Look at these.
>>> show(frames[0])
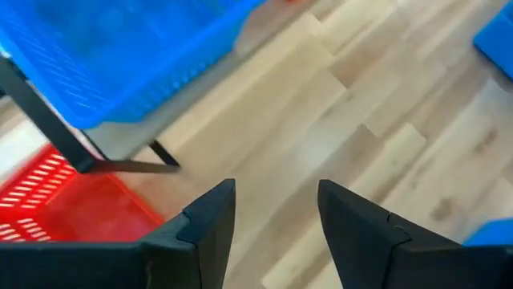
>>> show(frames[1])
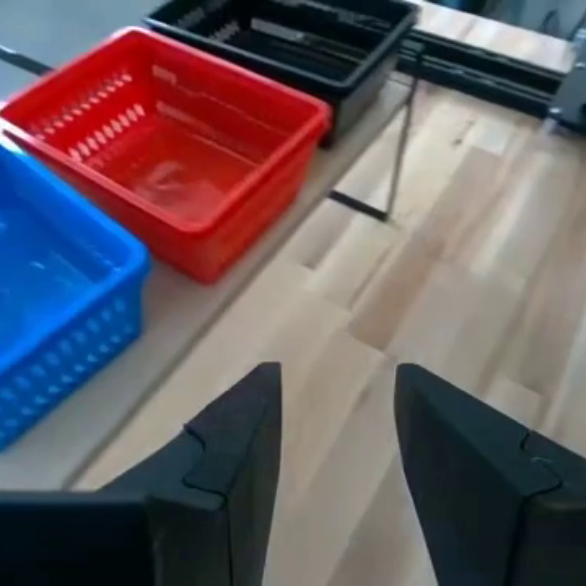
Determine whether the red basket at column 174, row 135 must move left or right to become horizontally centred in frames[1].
right
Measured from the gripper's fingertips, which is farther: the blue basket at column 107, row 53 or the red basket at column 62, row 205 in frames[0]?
the red basket
